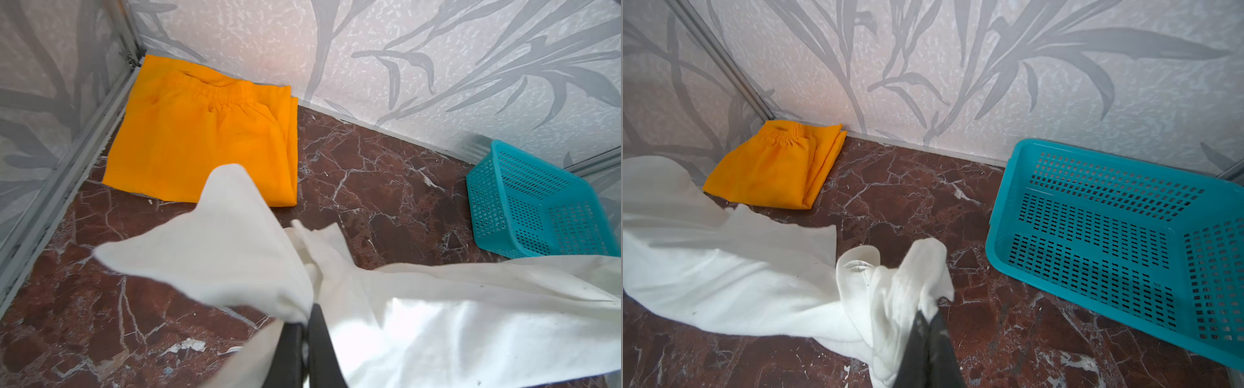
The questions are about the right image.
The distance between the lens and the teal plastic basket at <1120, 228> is 16.6 inches.
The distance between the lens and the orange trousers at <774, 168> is 22.2 inches.
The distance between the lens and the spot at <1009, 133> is 19.9 inches.
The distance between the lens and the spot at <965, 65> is 16.9 inches.
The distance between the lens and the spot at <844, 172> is 23.1 inches.
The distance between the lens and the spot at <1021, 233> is 17.2 inches.
